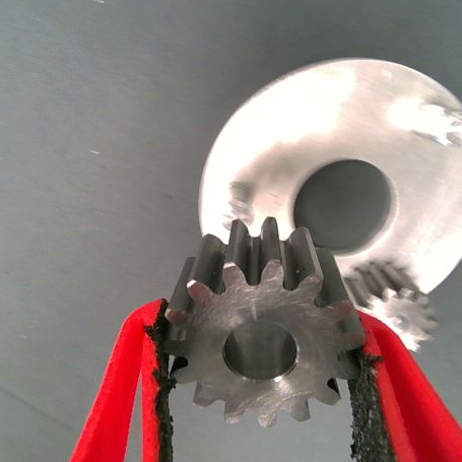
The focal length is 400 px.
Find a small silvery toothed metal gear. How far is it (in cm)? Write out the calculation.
Position in the image: (265, 329)
Opposite edges: (178, 357), (345, 289)
Apparent size = sqrt((345 - 178)**2 + (357 - 289)**2) = 180 px
Actual size ~ 3.7 cm
Depth = focal length * actual size / apparent size = 400 * 3.7 / 180 = 8.2 cm
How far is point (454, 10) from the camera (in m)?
0.16
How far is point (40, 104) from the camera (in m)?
0.18
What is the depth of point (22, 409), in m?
0.24
